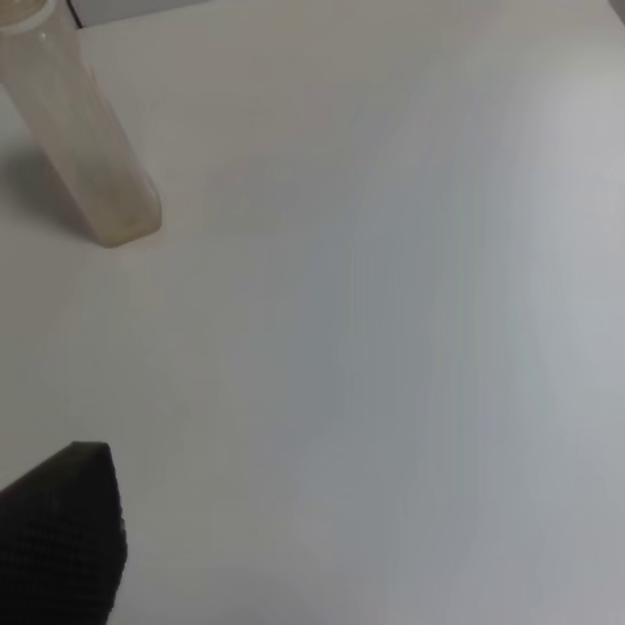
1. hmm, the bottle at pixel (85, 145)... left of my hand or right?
Left
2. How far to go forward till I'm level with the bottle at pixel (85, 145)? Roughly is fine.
Roughly 34 cm
